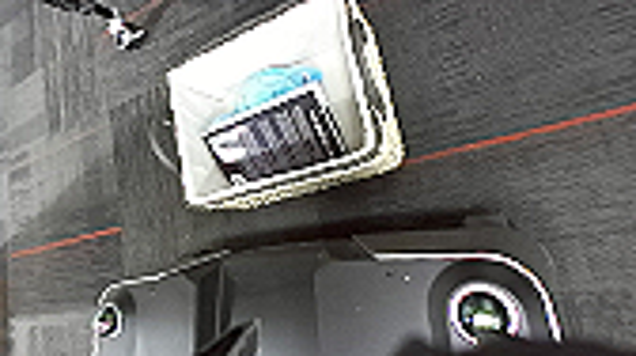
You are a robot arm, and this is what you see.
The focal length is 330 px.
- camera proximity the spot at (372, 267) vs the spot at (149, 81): The spot at (372, 267)
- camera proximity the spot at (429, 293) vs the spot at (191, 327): The spot at (429, 293)
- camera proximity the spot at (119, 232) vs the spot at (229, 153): The spot at (229, 153)
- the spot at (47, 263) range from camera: 111.5 centimetres
